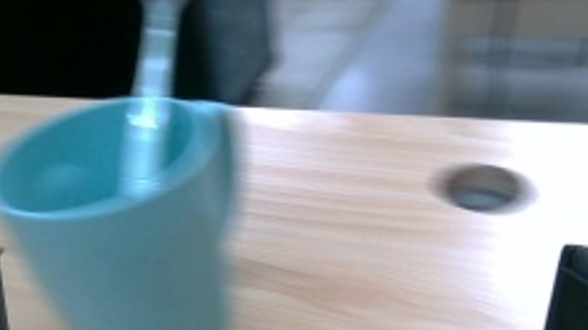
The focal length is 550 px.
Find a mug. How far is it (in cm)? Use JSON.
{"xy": [126, 253], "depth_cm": 18.5}
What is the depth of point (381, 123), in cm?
38.7
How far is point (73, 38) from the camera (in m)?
1.36
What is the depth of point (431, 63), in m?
2.04
